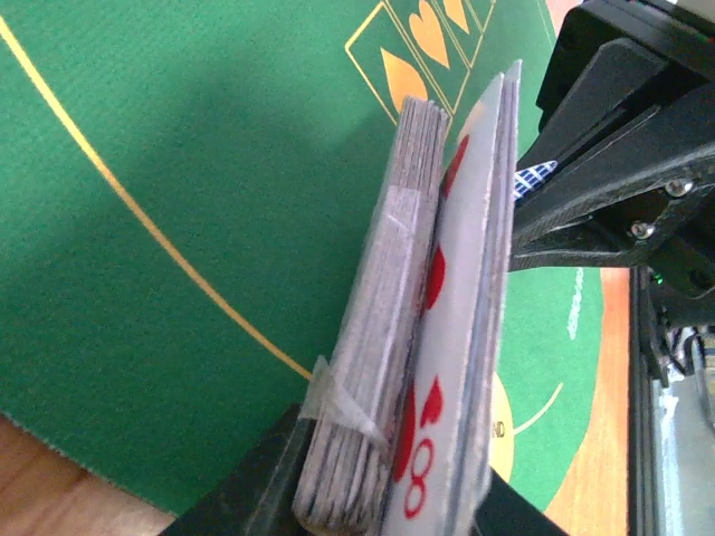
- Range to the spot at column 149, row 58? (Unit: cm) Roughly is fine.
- about 9 centimetres
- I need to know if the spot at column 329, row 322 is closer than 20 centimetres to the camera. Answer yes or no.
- yes
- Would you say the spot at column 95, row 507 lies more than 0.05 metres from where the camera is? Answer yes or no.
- yes
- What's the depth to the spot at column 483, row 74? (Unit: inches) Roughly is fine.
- about 9 inches
